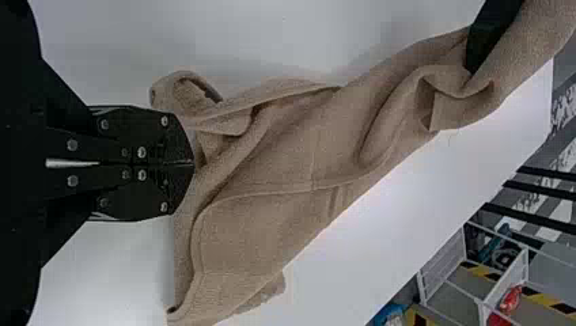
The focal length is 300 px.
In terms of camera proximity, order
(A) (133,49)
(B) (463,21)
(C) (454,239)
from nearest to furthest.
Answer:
(A) (133,49), (B) (463,21), (C) (454,239)

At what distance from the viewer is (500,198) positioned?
2.59 m

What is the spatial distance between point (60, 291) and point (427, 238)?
0.52m

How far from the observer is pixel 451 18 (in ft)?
1.52

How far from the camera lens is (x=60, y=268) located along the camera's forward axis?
0.791 ft

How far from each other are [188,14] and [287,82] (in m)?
0.11

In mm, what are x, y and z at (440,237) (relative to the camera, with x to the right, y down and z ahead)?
(277, 141, 548)

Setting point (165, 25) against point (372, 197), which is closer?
point (165, 25)

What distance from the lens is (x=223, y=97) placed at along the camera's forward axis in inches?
11.70

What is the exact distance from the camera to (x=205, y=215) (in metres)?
0.27

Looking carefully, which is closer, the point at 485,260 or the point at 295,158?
the point at 295,158

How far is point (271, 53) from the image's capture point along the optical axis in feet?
1.03

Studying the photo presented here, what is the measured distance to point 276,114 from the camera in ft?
1.00

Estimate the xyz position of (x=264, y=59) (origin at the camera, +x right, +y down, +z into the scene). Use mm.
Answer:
(-30, -109, 313)

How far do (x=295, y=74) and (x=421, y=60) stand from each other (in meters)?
0.16

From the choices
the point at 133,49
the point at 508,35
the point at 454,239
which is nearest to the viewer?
the point at 133,49

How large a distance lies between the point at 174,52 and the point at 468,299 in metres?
2.39

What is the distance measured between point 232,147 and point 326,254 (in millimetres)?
210

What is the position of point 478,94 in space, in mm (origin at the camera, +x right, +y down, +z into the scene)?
(206, -75, 324)

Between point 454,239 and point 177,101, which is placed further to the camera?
point 454,239

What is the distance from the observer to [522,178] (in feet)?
8.93

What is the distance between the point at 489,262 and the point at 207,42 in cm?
268.7

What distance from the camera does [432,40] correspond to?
1.203 ft
